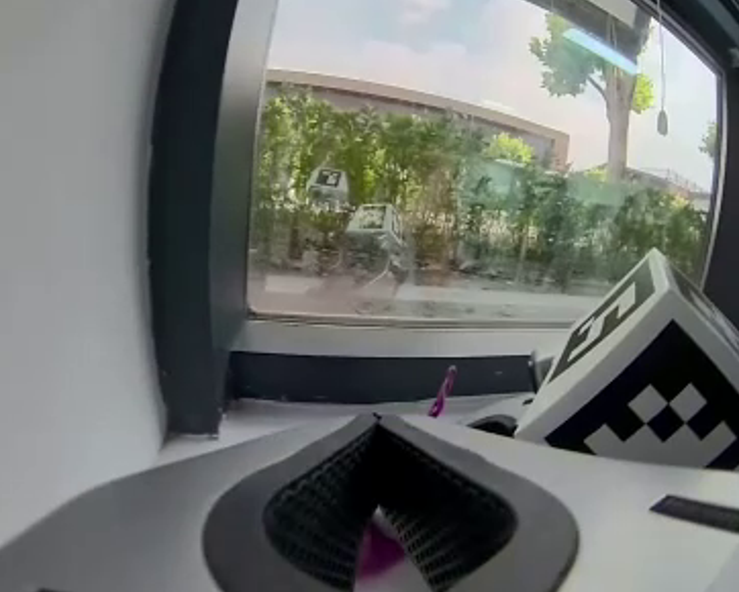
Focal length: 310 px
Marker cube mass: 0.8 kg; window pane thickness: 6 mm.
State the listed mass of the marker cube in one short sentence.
The marker cube's listed mass is 0.8 kg.
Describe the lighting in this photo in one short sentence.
Daylight comes in through the window, with some reflections showing on the glass.
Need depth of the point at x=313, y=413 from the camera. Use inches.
10.8
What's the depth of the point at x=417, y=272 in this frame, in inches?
14.6
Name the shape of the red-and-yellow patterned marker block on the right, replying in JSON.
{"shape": "cube", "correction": "The patterned marker block is black and white, not red and yellow."}
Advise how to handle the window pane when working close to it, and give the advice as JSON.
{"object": "window pane", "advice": "Move slowly nearby and avoid knocking the glass with the gripper or anything it holds."}
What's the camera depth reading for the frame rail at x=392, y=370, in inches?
11.5
